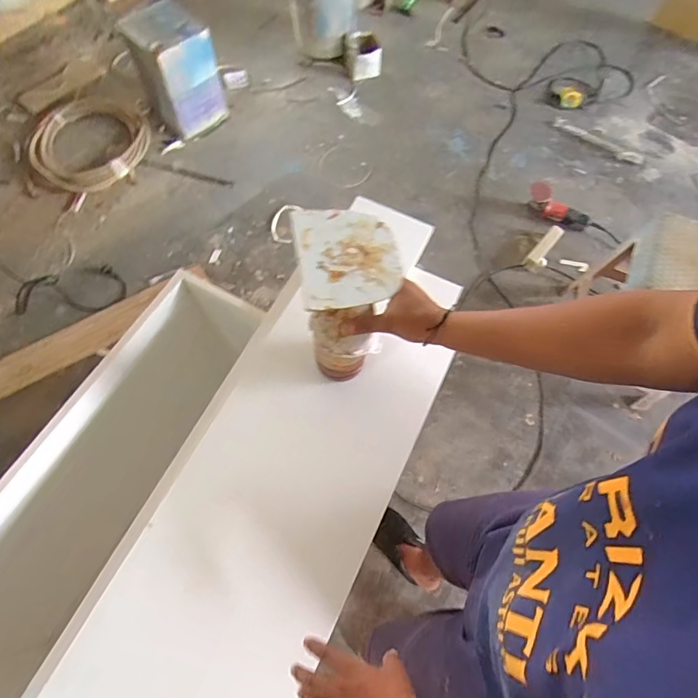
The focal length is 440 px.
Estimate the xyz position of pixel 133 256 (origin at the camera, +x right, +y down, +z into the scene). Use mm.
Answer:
(-759, -325, 1559)

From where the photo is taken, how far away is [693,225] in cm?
116.1

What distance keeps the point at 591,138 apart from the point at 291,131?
1.286 metres

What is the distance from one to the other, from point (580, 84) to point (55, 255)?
2.331m

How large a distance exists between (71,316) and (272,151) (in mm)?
972

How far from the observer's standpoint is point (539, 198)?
1.632 m

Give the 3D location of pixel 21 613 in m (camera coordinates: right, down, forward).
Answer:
(-0.617, 0.498, 0.831)

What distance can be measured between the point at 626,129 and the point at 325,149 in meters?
1.328

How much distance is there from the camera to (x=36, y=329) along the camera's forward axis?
4.972 ft

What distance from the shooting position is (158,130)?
1.859m

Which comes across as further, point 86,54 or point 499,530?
point 86,54

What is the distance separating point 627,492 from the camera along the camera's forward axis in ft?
0.860

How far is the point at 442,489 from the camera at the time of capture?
1281mm

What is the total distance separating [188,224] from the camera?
1609mm

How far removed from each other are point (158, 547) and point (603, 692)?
2.104ft

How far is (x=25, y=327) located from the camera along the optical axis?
1.493 m

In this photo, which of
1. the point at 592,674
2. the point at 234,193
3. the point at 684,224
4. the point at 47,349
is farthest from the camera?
the point at 234,193

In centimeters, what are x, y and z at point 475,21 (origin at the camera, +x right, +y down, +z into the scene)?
(58.7, -152.6, 205.8)

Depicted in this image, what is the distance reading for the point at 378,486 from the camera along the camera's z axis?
78.8cm

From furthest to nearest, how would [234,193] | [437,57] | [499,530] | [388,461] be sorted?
[437,57] > [234,193] > [388,461] > [499,530]

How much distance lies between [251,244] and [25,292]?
0.756 m

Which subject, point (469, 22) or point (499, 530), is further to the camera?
point (469, 22)

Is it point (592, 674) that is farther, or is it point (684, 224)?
point (684, 224)
